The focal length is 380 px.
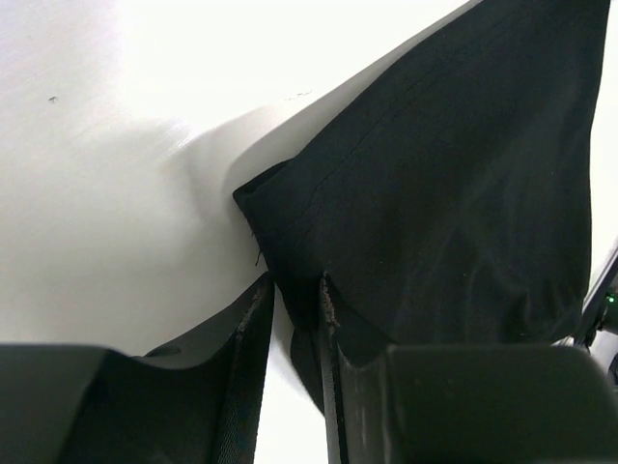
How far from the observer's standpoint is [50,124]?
9.3cm

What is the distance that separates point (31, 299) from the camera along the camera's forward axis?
0.10 metres

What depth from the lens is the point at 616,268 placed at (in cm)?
58.0

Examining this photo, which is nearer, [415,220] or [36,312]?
[36,312]

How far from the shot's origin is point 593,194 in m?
0.41

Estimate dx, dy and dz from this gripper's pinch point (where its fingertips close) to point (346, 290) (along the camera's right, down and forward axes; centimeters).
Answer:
(2.3, 0.9, 2.6)

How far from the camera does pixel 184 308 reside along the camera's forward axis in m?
0.13

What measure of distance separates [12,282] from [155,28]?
0.08 metres

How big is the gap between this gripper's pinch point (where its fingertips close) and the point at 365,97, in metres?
0.08

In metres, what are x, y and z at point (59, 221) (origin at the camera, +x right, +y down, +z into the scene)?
(-0.066, -0.004, 0.100)

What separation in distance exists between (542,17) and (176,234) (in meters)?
0.25

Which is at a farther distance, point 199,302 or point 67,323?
point 199,302

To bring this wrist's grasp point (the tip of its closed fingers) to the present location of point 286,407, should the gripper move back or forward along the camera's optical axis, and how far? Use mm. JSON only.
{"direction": "forward", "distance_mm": 29}

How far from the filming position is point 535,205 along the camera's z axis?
0.29m

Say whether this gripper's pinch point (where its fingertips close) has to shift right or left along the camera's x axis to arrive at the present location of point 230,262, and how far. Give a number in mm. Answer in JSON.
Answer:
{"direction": "left", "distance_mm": 22}

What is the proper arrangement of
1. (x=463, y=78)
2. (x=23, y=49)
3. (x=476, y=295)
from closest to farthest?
(x=23, y=49)
(x=463, y=78)
(x=476, y=295)

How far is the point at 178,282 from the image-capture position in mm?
126

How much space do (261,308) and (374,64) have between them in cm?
10.9

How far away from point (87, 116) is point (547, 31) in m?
0.27

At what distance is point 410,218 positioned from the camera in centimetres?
19.2

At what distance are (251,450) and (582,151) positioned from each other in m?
0.35

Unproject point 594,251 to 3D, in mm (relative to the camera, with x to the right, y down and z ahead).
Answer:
(364, 21, 479)

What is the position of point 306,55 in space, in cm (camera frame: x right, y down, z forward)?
(-0.1, -6.4, 13.4)

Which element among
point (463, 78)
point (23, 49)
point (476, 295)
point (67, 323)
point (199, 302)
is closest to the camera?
point (23, 49)

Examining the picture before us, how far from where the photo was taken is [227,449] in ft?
0.25

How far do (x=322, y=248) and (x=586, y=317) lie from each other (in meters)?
0.56
